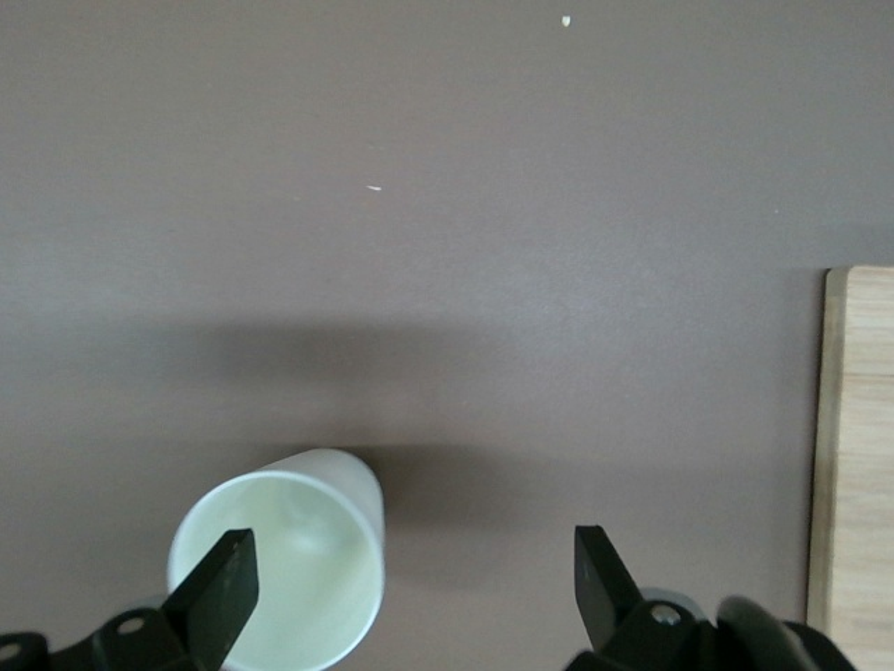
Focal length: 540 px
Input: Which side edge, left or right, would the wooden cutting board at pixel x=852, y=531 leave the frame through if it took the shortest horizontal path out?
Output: right
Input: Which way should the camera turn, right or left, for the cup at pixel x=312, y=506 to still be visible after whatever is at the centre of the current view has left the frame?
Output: left
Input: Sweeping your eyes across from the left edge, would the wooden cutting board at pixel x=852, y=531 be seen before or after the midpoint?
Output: after
